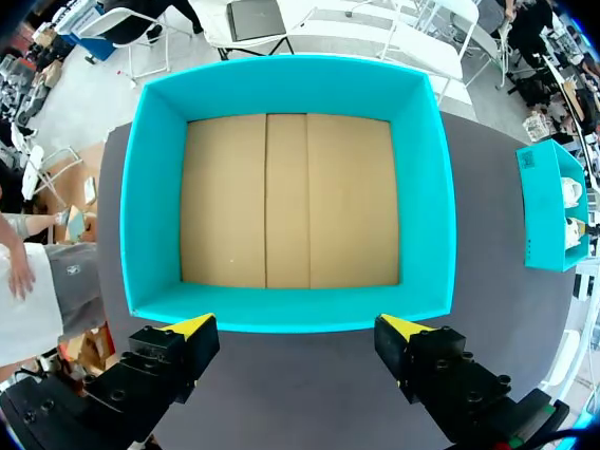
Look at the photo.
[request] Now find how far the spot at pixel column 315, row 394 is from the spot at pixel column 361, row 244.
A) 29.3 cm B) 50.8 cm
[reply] A
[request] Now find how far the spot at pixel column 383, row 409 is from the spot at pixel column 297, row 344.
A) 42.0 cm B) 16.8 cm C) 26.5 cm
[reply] C
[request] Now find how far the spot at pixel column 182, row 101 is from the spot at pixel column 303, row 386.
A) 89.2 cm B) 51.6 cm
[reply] B
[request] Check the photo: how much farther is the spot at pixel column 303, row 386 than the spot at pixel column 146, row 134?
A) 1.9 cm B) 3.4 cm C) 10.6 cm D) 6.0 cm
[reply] C
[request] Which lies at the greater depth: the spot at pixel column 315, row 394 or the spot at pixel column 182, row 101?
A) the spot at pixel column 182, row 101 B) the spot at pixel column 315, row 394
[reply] B
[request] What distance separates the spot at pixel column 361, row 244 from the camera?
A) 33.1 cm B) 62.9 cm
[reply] A
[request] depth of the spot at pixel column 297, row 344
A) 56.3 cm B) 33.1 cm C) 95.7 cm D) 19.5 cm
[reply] B
